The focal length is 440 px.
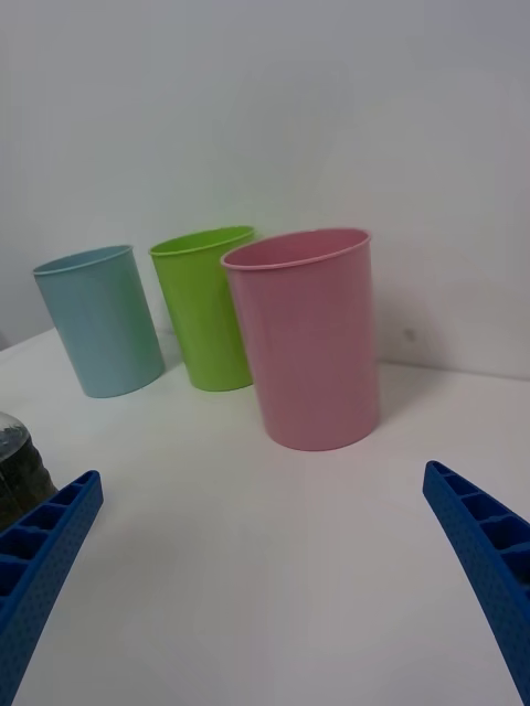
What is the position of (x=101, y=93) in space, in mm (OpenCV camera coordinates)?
(-285, -472, 769)

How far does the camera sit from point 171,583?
0.37 m

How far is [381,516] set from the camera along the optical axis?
1.304ft

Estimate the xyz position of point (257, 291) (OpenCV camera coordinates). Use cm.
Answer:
(-0.3, -6.4, 43.4)

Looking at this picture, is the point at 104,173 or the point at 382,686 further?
the point at 104,173

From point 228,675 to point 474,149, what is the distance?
55.1 cm

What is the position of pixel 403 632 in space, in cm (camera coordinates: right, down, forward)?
(10.0, 19.4, 30.1)

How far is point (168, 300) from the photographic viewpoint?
0.65 metres

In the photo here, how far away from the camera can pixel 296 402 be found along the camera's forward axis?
482 mm

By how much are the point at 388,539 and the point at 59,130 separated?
0.96 meters

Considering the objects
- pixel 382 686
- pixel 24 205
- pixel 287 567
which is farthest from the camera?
pixel 24 205

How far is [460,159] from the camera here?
1.606ft

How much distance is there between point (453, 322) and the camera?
0.58 meters

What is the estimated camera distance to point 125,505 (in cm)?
47.5

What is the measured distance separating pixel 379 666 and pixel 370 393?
0.28 meters

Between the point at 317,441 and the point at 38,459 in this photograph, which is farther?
the point at 317,441

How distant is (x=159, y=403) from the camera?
679 millimetres

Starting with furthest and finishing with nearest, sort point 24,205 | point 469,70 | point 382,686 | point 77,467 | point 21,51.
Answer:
point 24,205
point 21,51
point 77,467
point 469,70
point 382,686

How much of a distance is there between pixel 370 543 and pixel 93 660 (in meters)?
0.24

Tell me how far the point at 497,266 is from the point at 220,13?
49.6cm

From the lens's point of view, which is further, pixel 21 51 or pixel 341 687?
pixel 21 51

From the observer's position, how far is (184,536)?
0.42m

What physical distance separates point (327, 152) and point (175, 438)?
434mm
